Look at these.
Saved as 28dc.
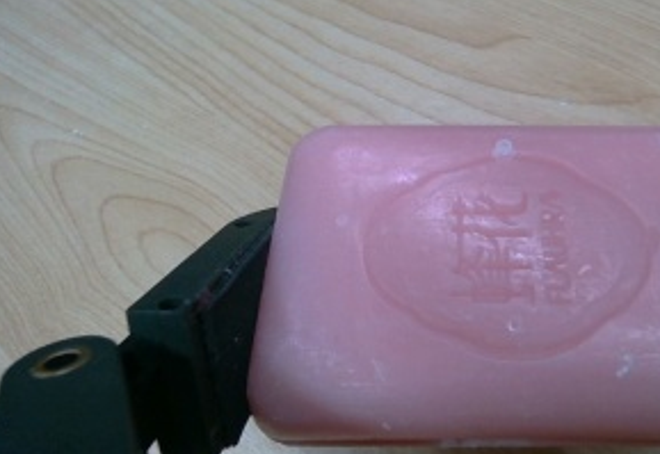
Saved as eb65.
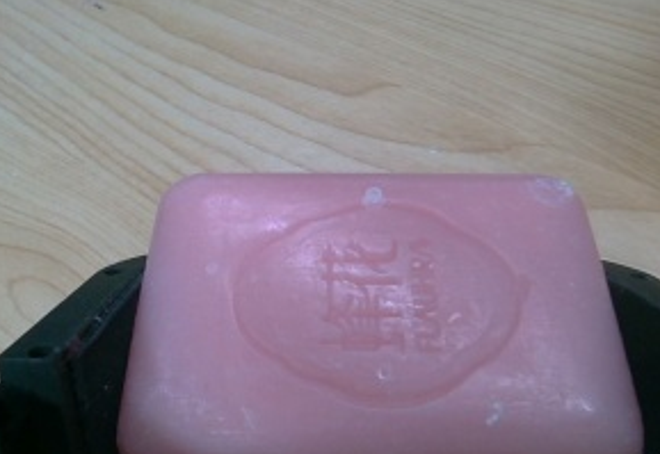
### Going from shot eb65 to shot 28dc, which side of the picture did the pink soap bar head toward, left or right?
Right

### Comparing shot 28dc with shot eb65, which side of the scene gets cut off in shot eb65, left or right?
Left

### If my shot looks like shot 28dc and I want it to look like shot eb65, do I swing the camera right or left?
Right

